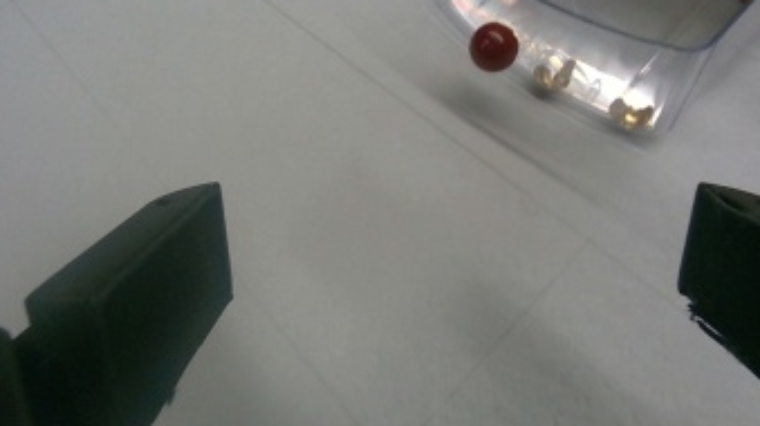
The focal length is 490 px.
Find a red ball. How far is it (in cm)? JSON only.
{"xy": [494, 43], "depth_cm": 16.7}
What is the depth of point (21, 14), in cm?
25.7
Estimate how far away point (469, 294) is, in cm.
15.8
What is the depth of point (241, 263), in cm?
17.2
